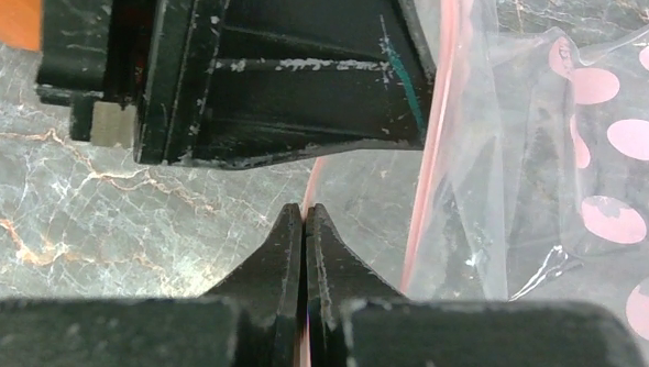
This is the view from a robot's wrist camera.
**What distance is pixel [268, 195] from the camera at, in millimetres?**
292 millimetres

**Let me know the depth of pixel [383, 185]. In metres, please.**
0.286 metres

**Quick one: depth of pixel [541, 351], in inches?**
1.3 inches

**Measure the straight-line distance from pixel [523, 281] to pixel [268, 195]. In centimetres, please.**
15.2 centimetres

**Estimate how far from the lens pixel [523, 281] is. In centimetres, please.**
26.1 centimetres

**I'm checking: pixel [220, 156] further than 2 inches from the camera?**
Yes

